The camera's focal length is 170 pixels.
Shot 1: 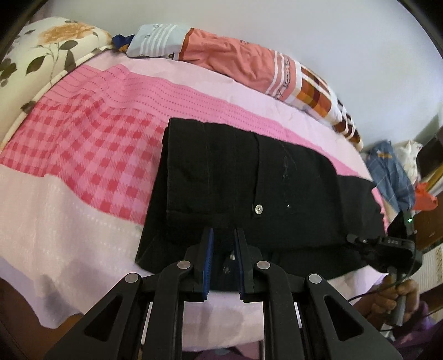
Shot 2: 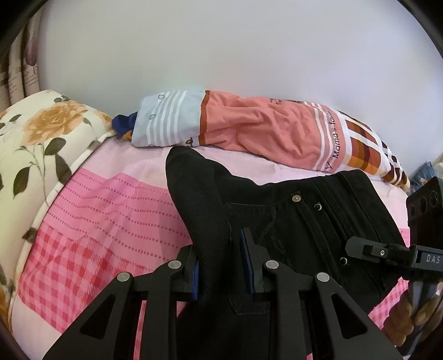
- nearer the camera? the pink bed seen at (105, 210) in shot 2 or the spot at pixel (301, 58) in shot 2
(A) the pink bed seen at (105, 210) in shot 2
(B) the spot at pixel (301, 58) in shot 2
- (A)
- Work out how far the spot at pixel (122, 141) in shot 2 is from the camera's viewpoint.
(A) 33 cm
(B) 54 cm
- (A)
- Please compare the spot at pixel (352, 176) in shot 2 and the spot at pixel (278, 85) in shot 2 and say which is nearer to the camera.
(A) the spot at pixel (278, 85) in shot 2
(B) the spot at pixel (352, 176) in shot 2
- (B)
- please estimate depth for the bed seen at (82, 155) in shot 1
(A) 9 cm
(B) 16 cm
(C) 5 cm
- (B)
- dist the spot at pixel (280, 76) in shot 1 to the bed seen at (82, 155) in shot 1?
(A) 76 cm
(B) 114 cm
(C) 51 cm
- (C)
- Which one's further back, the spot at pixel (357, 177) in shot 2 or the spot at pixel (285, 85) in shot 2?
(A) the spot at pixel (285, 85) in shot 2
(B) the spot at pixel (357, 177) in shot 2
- (A)
